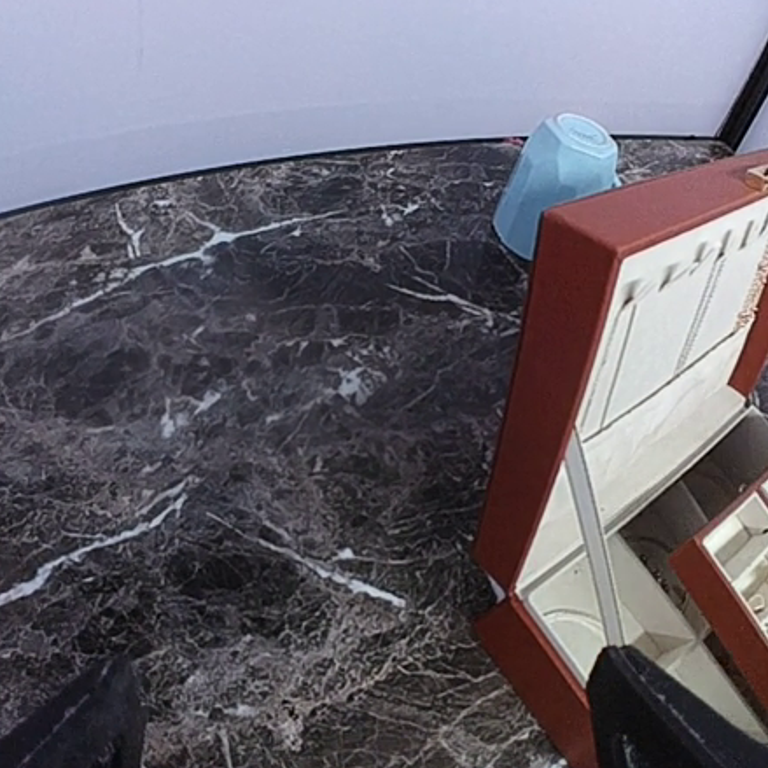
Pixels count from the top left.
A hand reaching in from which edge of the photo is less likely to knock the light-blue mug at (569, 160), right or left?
left
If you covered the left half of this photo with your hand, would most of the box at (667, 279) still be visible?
yes
